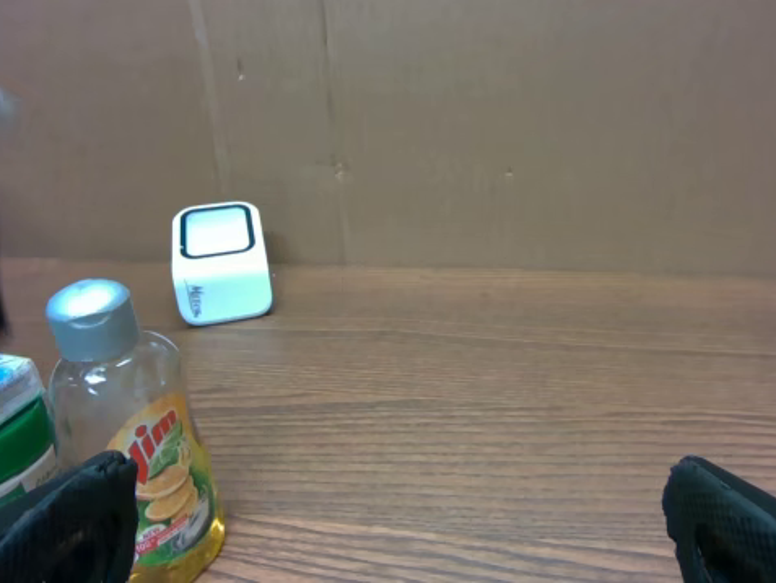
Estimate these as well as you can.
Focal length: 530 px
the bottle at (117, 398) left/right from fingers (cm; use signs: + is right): -12.9
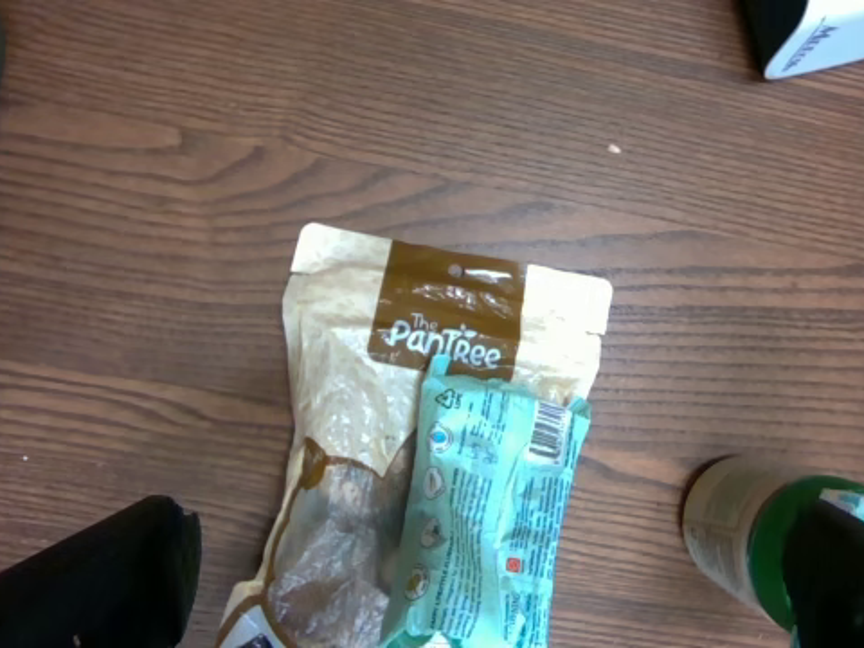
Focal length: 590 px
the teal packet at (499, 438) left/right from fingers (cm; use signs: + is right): 1.2
